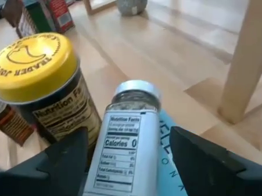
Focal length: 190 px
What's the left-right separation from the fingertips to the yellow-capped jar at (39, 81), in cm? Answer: left by 4.5 cm
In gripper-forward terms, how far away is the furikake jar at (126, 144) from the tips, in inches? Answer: 0.5 in
